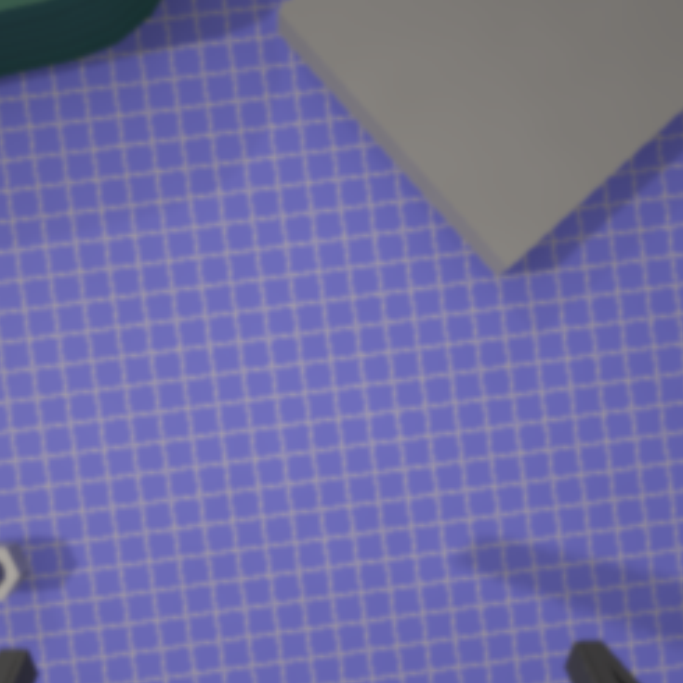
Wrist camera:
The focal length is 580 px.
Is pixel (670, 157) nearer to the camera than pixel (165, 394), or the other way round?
pixel (165, 394)
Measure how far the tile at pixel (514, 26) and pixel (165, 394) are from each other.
~5.9 in
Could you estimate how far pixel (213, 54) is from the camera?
~7.7 in
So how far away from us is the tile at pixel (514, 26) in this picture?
~7.7 in
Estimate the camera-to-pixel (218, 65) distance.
~7.7 in
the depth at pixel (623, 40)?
~7.8 in
